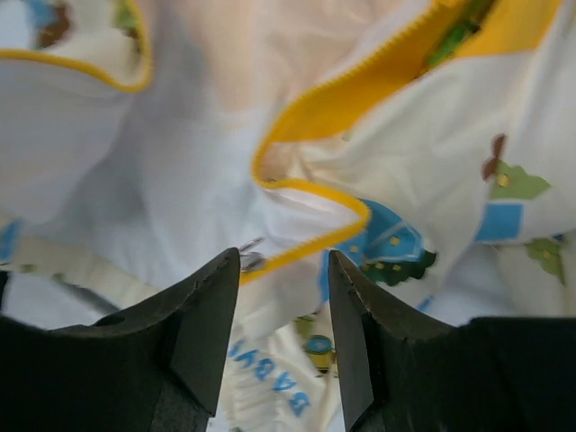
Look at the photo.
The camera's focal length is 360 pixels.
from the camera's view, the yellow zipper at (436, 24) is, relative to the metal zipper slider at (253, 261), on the right.
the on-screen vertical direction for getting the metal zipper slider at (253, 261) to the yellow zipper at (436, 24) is up
